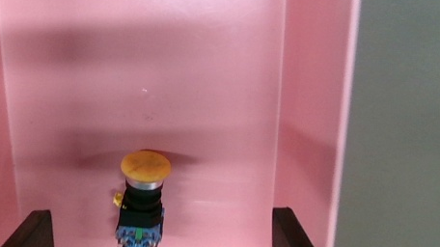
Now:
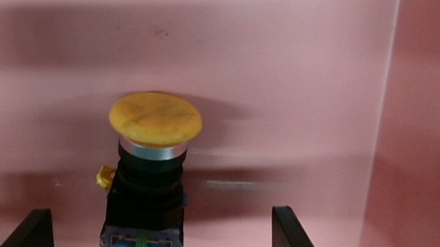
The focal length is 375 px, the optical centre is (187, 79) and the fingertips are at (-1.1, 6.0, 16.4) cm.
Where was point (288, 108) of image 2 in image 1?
[221, 157]
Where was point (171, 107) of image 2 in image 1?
[154, 160]
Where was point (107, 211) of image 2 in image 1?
[119, 218]
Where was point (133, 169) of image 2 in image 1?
[133, 194]
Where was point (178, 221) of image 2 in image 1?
[159, 224]
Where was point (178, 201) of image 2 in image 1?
[159, 212]
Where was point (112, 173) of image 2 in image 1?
[122, 196]
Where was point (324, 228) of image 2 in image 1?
[248, 229]
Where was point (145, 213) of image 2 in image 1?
[140, 218]
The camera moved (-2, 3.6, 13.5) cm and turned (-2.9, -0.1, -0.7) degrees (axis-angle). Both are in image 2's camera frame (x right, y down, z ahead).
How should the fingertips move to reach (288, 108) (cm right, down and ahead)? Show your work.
Same point in image 1: (221, 157)
Lens distortion: small
Corrected for the turn = (221, 157) rotated by (2.9, 0.1, 0.7) degrees = (221, 138)
Disparity in x = 221 − 288 = -67 px
Pixels from centre = 221 − 187 = 34 px
Depth = (focal length × move right − pixels from centre × move ahead) / disparity = (375 × (-2) − 34 × 13.5) / (-67) = (-750 − 459) / (-67) = -1209 / (-67) = 18.0 cm
Right of the camera = (x − centre x) × depth / focal length = (288 − 187) × 18.0 / 375 = 4.8 cm
Down from the camera = (y − centre y) × depth / focal length = (108 − 79) × 18.0 / 375 = 1.4 cm
From the fingertips = (right, down, depth) − fingertips = (4.8, 1.4, 18.0) − (-1.1, 6.0, 16.4) = (5.9, -4.6, 1.6) cm
Would the fingertips close on that exact spot? no
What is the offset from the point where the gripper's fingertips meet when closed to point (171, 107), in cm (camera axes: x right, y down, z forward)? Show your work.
Same point in image 1: (154, 160)
Lens distortion: small
Corrected for the turn = (154, 160) rotated by (2.9, 0.1, 0.7) degrees = (154, 140)
Disparity in y = 140 − 107 = 33 px
Pixels from centre = 140 − 79 = 61 px
Depth = (focal length × move down − pixels from centre × move ahead) / disparity = (375 × 3.6 − 61 × 13.5) / 33 = (1350 − 823.5) / 33 = 526.5 / 33 = 16.0 cm
Right of the camera = (x − centre x) × depth / focal length = (171 − 187) × 16.0 / 375 = -0.7 cm
Down from the camera = (y − centre y) × depth / focal length = (107 − 79) × 16.0 / 375 = 1.2 cm
From the fingertips = (right, down, depth) − fingertips = (-0.7, 1.2, 16.0) − (-1.1, 6.0, 16.4) = (0.4, -4.8, -0.4) cm
Would the fingertips close on that exact spot? no
